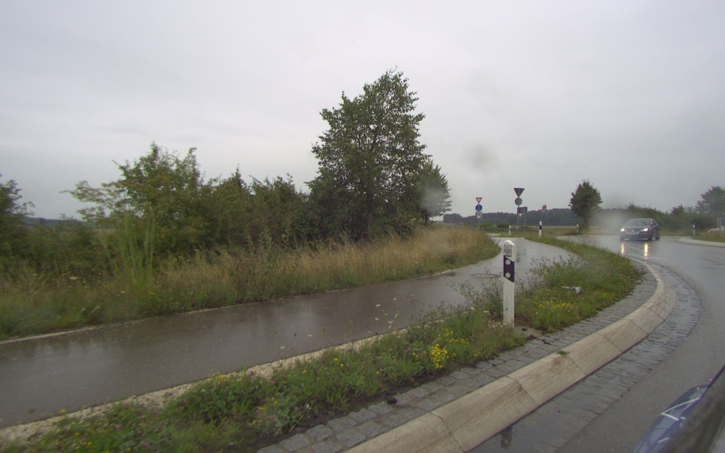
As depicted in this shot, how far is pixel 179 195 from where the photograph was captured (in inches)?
426

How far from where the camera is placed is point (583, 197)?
145 feet

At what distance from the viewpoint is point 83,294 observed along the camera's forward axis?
5.74 m

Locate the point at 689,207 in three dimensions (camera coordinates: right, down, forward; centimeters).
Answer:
(3957, -222, 4706)

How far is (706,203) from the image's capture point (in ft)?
140

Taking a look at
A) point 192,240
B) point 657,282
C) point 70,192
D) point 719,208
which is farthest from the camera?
point 719,208

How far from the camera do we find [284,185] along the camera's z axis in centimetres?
1623

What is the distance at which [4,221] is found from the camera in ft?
24.7

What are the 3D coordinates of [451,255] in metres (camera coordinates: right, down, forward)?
(2.37, 0.76, 10.40)

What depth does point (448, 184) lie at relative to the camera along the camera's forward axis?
34.3 meters

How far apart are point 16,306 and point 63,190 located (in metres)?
6.91

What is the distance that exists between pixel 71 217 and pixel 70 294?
447 cm

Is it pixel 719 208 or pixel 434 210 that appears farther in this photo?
pixel 719 208

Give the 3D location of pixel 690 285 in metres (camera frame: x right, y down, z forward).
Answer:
(7.05, 1.22, 8.39)

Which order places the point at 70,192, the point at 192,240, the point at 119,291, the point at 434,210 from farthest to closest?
the point at 434,210 > the point at 70,192 > the point at 192,240 > the point at 119,291

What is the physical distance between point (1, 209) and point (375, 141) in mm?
10308

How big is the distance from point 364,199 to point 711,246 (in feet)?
51.6

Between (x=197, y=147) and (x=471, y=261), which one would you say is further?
(x=197, y=147)

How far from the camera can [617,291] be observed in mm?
6717

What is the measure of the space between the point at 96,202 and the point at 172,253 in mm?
2889

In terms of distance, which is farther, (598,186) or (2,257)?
(598,186)

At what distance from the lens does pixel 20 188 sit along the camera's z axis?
7865 mm

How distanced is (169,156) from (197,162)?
2.56 feet
